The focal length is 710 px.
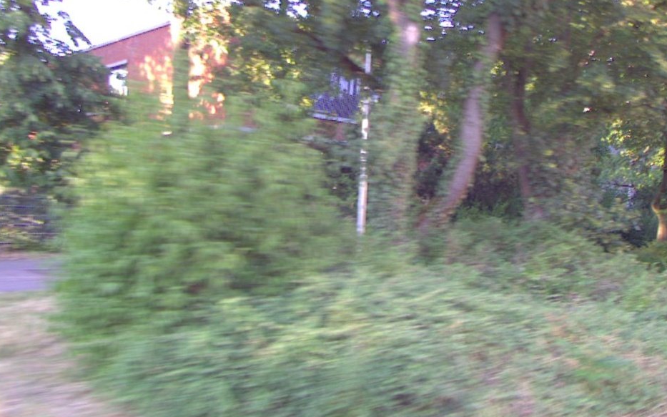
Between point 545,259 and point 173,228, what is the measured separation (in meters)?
4.73

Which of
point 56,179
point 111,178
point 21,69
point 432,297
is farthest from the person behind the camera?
point 21,69

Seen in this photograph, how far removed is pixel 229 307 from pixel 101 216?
47.2 inches

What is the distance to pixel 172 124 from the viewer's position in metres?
5.66

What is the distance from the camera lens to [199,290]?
5.20 metres

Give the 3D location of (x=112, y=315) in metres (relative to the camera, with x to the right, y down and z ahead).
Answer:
(-1.64, 0.76, 5.18)

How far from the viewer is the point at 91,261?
511 centimetres

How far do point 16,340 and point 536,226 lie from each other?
23.8 ft

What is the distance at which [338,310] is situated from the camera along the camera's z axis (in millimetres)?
4886

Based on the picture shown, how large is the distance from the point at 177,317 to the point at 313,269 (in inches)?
50.6

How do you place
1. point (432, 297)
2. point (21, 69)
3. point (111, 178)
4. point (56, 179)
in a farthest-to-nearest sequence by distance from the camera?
1. point (21, 69)
2. point (56, 179)
3. point (432, 297)
4. point (111, 178)

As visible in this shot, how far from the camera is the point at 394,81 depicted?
8100 millimetres

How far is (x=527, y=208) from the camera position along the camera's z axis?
10.7 metres

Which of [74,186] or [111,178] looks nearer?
[111,178]

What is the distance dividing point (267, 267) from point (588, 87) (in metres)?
5.82

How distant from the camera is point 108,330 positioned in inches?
205

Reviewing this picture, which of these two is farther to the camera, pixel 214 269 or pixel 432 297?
pixel 432 297

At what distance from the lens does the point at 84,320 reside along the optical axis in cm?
533

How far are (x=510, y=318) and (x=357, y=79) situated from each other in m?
4.34

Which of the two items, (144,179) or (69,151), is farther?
(69,151)

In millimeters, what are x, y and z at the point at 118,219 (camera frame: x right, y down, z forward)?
(-1561, 79, 5077)

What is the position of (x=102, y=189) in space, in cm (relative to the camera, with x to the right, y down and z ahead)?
(-187, -15, 566)

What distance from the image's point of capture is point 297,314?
494 cm
